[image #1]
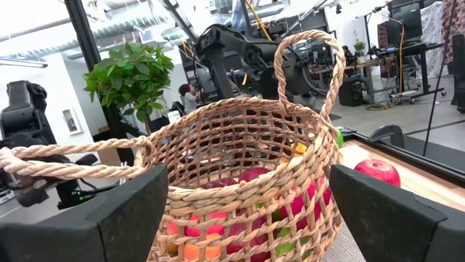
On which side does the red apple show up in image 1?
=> right
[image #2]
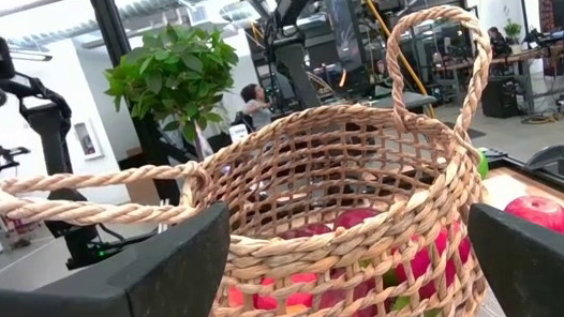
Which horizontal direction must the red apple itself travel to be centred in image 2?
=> left
